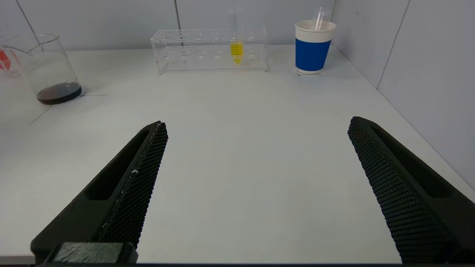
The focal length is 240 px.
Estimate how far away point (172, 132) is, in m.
0.35
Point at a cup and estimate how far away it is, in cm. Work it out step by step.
Pixel: (312, 39)
Edges: (315, 30), (315, 73)
Size in the image = 73 − 30 = 43 px
Physical size ≈ 8.7 cm
Depth = focal length × physical size ÷ size in the image = 240 × 8.7 ÷ 43 = 48.6 cm
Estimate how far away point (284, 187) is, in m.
0.27
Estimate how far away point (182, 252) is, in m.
0.21
